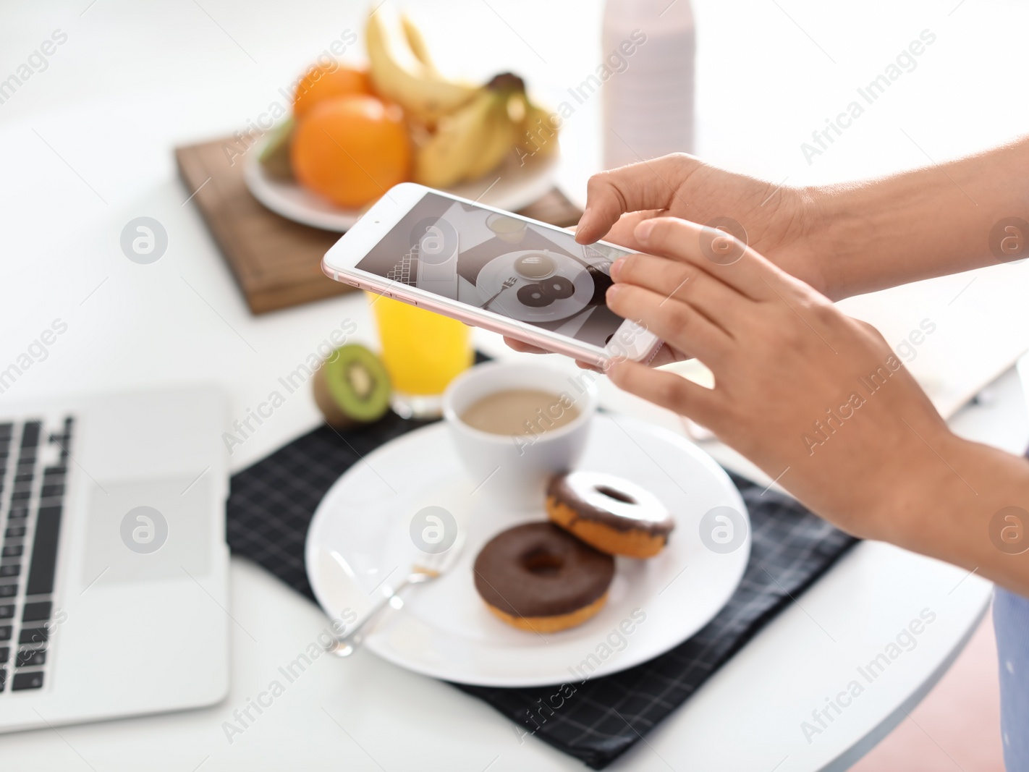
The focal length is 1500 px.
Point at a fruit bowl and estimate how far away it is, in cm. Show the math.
Pixel: (341, 219)
Endpoints: (254, 196), (553, 179)
Span in the image = √((553 − 254)² + (196 − 179)²) = 299 px
True span ≈ 21.9 cm
Distance from the camera = focal length × true span ÷ span in the image = 1500 × 21.9 ÷ 299 = 109.9 cm
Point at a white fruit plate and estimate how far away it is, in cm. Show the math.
Pixel: (455, 602)
Endpoints: (306, 563), (747, 557)
Span in the image = √((747 − 306)² + (563 − 557)²) = 441 px
True span ≈ 22.9 cm
Distance from the camera = focal length × true span ÷ span in the image = 1500 × 22.9 ÷ 441 = 77.9 cm
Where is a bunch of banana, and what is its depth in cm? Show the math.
Pixel: (451, 106)
Endpoints: (366, 40), (524, 158)
Span in the image = √((524 − 366)² + (158 − 40)²) = 197 px
True span ≈ 14.6 cm
Distance from the camera = focal length × true span ÷ span in the image = 1500 × 14.6 ÷ 197 = 111.2 cm
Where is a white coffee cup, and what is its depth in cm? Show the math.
Pixel: (527, 451)
Endpoints: (467, 470), (594, 374)
Span in the image = √((594 − 467)² + (470 − 374)²) = 159 px
True span ≈ 8.6 cm
Distance from the camera = focal length × true span ÷ span in the image = 1500 × 8.6 ÷ 159 = 81.1 cm
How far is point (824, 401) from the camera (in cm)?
60.9
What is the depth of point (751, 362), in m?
0.622
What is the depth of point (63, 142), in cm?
123.7
